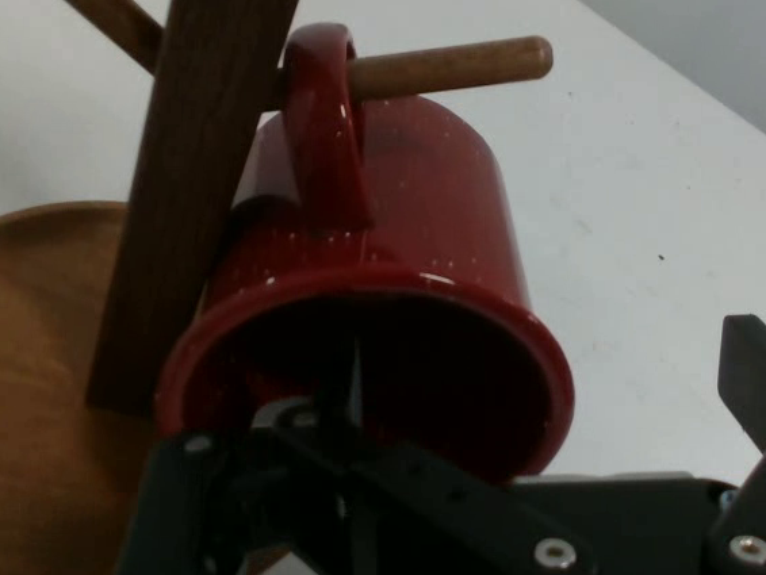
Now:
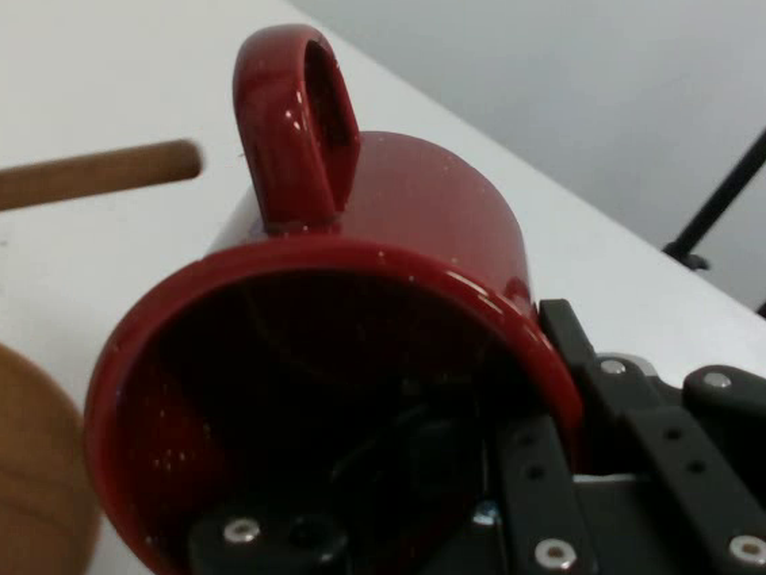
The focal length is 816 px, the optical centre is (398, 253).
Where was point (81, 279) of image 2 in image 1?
hidden
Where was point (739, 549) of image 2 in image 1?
on the gripper
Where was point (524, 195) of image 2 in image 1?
[731, 144]
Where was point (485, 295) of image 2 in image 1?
moved
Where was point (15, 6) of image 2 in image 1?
out of view
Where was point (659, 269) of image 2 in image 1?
out of view
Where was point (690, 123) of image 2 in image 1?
out of view
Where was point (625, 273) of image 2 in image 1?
out of view
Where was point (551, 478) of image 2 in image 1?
on the gripper
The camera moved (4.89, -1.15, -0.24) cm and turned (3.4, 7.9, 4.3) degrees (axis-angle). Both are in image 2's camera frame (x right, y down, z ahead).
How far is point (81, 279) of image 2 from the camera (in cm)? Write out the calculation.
Same point in image 1: hidden, so can't triangulate
Depth by eye ≈ 36.5 cm
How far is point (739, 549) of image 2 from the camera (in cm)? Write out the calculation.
Same point in image 1: it moves with the camera, so can't triangulate
Depth by eye ≈ 9.1 cm
